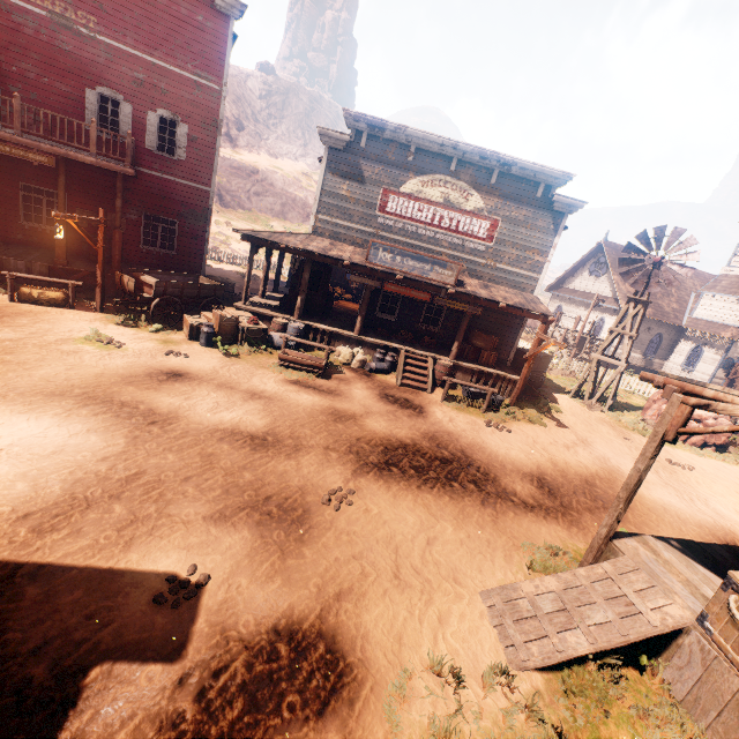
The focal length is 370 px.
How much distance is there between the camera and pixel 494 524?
284 inches

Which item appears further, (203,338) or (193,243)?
(193,243)

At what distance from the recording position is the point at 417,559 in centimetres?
586

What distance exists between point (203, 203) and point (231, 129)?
181 feet

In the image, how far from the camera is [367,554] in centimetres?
571

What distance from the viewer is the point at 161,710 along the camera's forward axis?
3.37 metres

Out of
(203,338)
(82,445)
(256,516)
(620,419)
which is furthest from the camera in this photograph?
(620,419)

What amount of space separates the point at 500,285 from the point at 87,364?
1465cm

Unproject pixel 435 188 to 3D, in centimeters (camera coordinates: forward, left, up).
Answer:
(1478, -266, 723)

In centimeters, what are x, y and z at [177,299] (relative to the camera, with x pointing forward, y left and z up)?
(1291, 672, 244)

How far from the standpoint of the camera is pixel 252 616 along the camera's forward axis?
4.38 metres

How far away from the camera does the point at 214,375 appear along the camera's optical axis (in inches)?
407

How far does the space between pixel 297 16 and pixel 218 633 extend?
351 feet

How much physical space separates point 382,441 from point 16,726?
7.09 m

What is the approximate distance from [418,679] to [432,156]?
1577 cm

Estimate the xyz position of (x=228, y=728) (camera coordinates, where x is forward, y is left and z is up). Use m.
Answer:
(3.38, 1.29, -3.28)

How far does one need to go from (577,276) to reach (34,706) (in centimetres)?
4211

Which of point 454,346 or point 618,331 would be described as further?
point 618,331

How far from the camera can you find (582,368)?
26641 millimetres

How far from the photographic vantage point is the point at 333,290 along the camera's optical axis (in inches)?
892

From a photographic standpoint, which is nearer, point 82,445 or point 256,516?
point 256,516

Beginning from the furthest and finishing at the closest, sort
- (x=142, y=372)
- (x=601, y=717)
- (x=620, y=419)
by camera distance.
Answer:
(x=620, y=419) → (x=142, y=372) → (x=601, y=717)

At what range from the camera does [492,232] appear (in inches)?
599
